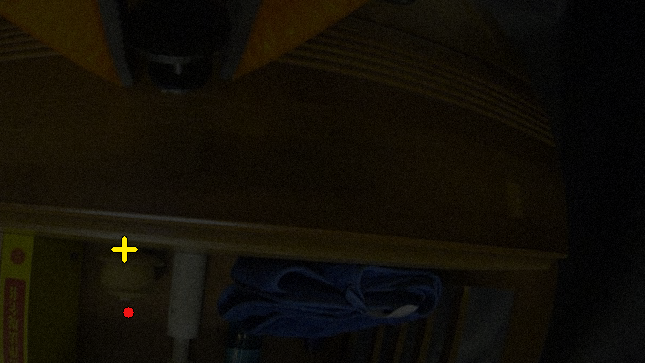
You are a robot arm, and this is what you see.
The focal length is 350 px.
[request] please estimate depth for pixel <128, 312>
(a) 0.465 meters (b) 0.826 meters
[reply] a
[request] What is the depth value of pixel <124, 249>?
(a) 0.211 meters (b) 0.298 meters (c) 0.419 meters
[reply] c
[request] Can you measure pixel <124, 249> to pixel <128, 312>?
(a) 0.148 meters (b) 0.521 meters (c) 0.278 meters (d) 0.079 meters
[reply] a
